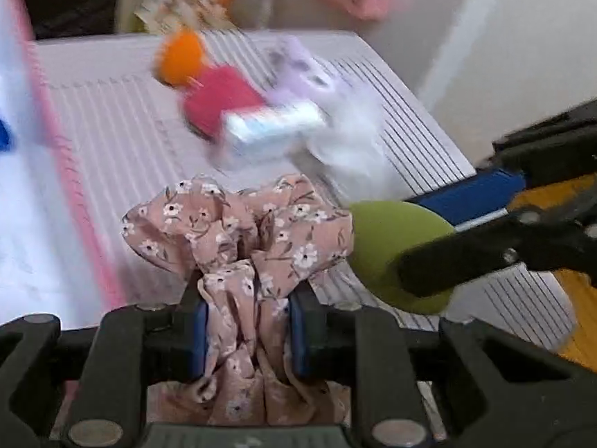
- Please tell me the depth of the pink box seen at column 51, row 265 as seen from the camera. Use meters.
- about 0.282 m
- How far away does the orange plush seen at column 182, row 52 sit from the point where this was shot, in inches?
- about 15.9 in
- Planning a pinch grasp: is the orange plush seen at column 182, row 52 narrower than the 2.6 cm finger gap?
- no
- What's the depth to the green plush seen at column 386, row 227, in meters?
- about 0.191 m
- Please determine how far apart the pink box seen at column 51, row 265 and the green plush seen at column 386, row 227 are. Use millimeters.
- about 192 mm
